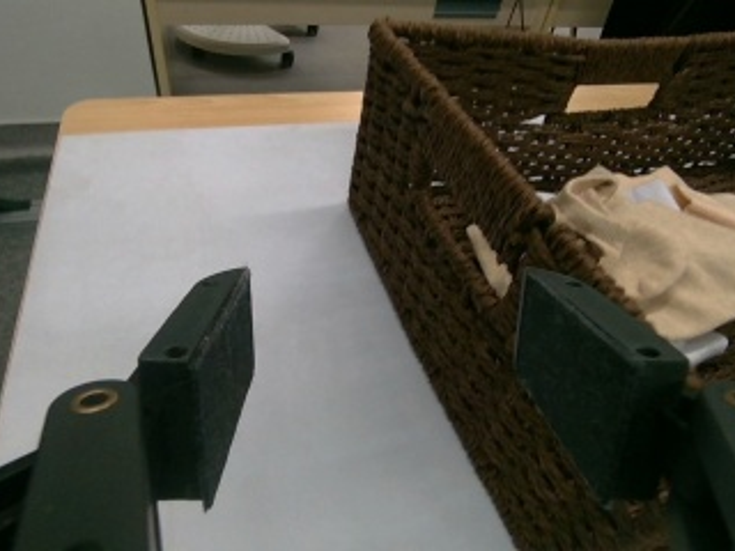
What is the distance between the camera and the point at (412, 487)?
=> 22.2 centimetres
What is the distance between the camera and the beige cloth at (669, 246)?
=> 27.3 centimetres
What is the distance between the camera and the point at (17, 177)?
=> 127.2 centimetres
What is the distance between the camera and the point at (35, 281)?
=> 27.1 centimetres
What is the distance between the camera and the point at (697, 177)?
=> 43.4 centimetres
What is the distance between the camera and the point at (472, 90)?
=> 32.1 centimetres
